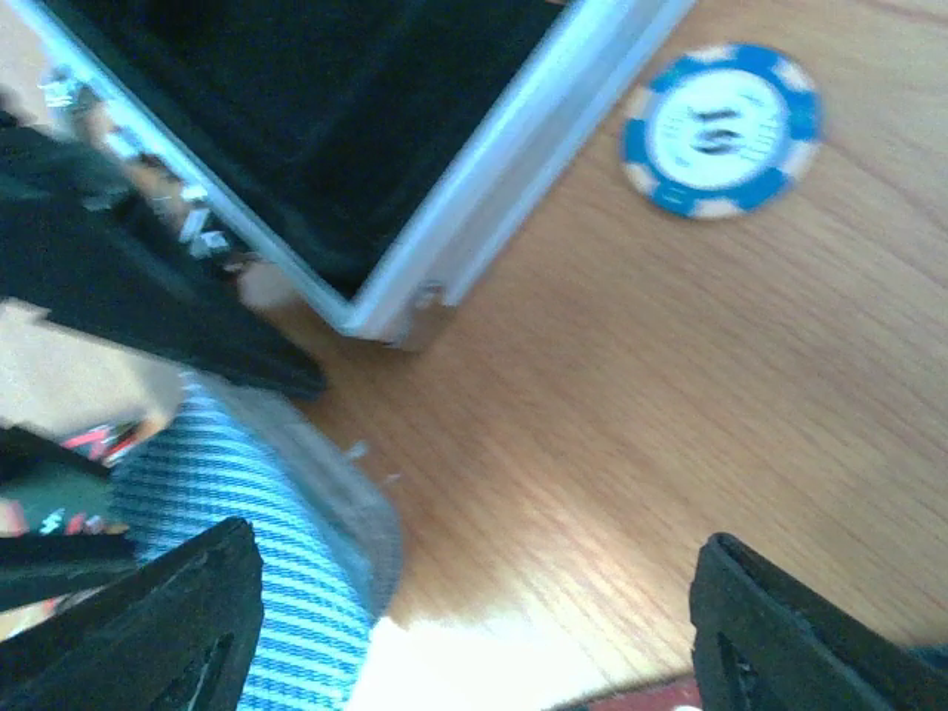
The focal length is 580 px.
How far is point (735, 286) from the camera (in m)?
0.124
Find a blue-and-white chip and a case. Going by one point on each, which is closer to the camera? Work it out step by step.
Blue-and-white chip: at (722, 129), depth: about 12.7 cm
Case: at (366, 144), depth: about 15.2 cm
Compare the depths: 12.7 < 15.2
Closer: blue-and-white chip
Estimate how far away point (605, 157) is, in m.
0.140
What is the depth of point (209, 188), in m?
0.145
